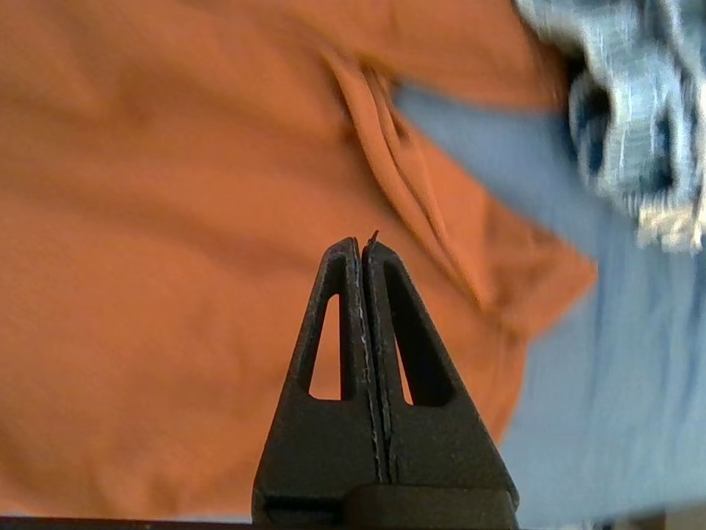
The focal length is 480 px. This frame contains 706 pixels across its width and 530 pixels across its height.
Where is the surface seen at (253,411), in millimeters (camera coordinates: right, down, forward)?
(-52, 75, 242)

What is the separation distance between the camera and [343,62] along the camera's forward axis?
0.228 m

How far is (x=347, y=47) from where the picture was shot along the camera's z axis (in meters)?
0.234

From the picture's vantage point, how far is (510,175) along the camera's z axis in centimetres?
32.1

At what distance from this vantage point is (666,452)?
0.427 m

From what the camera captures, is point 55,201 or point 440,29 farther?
point 440,29

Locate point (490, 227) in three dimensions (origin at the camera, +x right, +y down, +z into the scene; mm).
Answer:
(79, -22, 286)

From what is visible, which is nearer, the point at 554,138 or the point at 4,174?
the point at 4,174

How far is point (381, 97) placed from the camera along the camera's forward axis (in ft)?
0.784

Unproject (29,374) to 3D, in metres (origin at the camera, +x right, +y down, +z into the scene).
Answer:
(-0.131, 0.044, 0.183)

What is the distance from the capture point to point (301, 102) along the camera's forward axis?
0.226 m

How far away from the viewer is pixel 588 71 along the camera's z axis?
1.005ft

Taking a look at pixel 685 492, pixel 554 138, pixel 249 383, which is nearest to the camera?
pixel 249 383

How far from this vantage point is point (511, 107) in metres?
0.313

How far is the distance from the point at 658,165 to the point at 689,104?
37 millimetres

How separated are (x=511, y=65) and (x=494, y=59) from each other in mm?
14

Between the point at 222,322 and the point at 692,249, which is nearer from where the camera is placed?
the point at 222,322

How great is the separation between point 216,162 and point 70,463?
0.484ft

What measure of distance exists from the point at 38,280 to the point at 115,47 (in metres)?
0.096

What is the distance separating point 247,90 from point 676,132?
0.830 feet

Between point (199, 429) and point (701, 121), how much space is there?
1.088ft

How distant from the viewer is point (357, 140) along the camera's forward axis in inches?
9.80

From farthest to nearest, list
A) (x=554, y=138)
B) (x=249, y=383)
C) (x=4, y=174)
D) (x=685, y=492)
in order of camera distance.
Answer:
(x=685, y=492) > (x=554, y=138) > (x=249, y=383) > (x=4, y=174)
